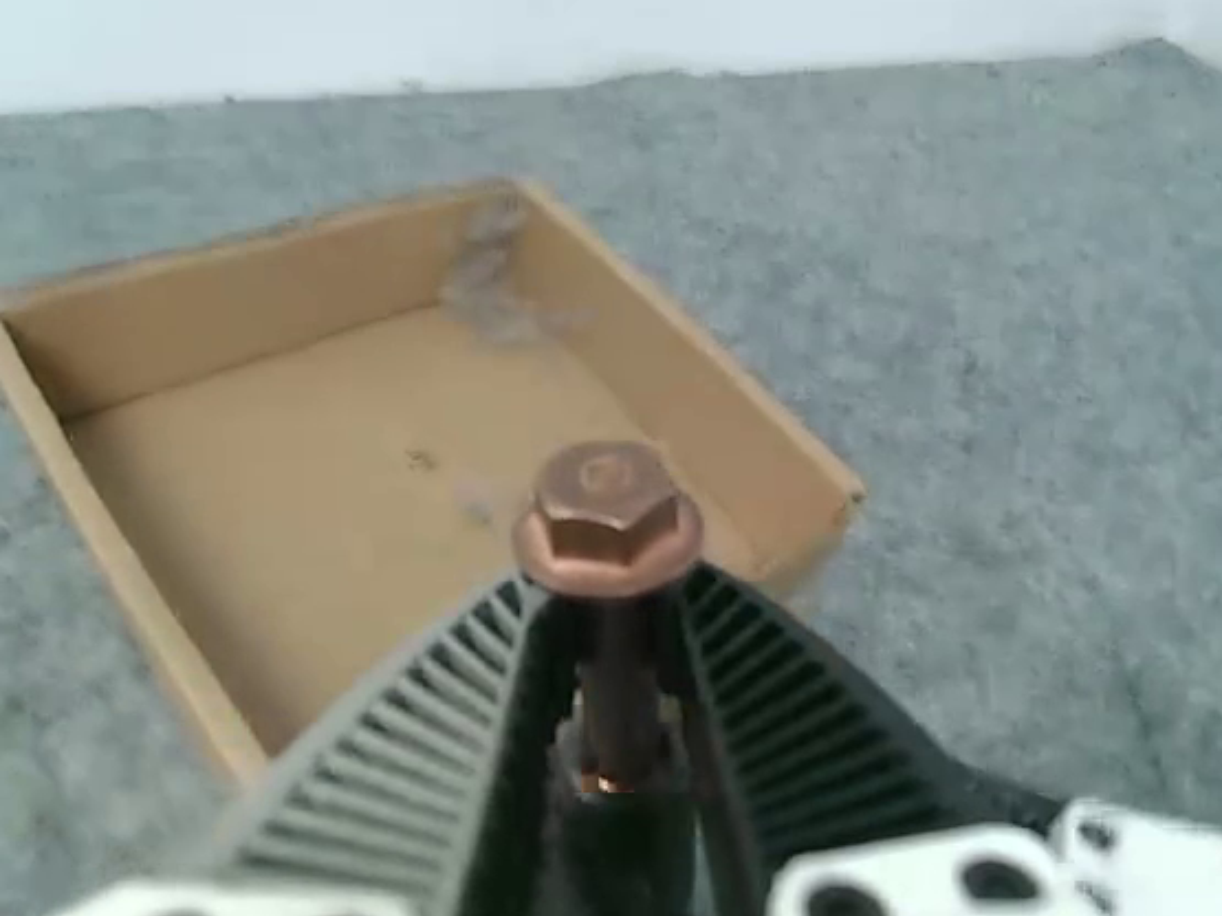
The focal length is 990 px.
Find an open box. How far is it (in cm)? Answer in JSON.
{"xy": [155, 342], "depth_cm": 26.5}
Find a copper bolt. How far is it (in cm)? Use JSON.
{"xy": [611, 518], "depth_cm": 10.3}
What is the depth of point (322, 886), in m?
0.077
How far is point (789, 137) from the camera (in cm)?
45.1
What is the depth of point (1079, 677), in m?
0.266
